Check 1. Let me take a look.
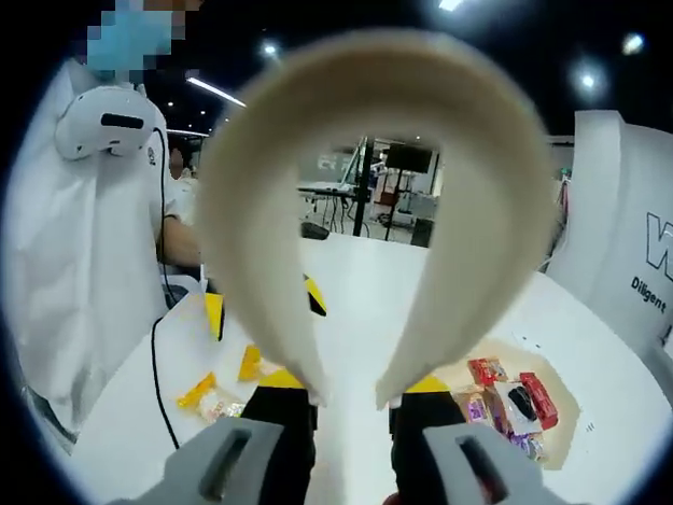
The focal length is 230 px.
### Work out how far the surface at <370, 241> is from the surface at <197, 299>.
20.6 inches

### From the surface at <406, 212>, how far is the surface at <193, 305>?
156.0 inches

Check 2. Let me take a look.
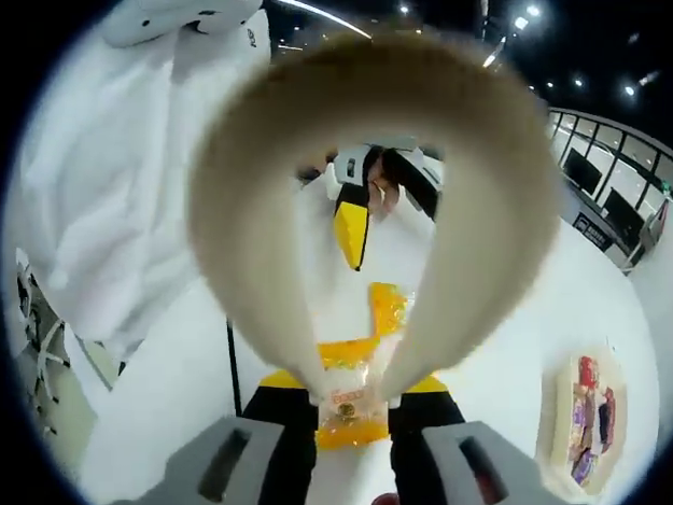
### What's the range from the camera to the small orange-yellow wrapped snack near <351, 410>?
4.3 inches

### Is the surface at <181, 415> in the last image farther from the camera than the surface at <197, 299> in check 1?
No

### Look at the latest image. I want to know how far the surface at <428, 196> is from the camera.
8.6 inches

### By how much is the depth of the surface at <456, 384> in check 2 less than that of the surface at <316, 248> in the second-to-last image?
17.5 inches

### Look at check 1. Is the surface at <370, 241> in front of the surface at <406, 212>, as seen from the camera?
Yes

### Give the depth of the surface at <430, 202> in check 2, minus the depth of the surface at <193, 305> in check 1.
-2.5 inches

